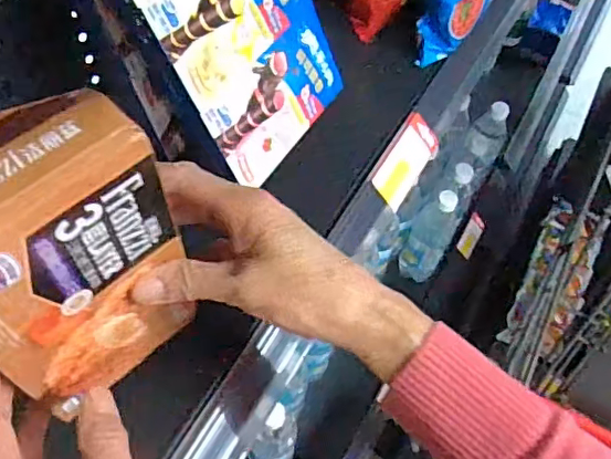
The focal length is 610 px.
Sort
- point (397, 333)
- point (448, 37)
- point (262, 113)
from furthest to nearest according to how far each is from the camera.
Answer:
point (448, 37) > point (262, 113) > point (397, 333)

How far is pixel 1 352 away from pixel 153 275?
7.9cm

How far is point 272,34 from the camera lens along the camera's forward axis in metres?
0.45

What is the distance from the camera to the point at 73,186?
248 mm

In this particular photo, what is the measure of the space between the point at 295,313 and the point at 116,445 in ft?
0.34

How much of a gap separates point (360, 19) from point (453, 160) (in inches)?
17.81

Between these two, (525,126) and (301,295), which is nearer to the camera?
(301,295)

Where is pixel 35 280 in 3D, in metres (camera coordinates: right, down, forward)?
(-0.118, 0.022, 0.269)

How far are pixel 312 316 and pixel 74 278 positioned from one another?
117 mm

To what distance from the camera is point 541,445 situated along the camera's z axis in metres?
0.30

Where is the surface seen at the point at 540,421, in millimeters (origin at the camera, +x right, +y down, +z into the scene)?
(111, 90, 302)

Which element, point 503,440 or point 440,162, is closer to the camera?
point 503,440

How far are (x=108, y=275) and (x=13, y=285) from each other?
5.3 centimetres

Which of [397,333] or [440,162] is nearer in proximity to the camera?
[397,333]

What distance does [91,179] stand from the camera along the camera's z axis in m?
0.25

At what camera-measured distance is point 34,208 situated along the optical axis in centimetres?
24.0

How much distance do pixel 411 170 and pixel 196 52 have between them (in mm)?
230

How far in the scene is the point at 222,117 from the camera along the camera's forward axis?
0.43 metres

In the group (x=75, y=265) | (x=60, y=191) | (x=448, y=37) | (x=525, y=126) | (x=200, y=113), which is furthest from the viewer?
(x=525, y=126)

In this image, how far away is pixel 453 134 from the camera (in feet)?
3.24

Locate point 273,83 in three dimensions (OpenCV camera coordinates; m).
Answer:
(-0.025, -0.113, 0.465)

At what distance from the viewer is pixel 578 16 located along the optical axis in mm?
1488

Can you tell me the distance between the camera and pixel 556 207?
3.783ft
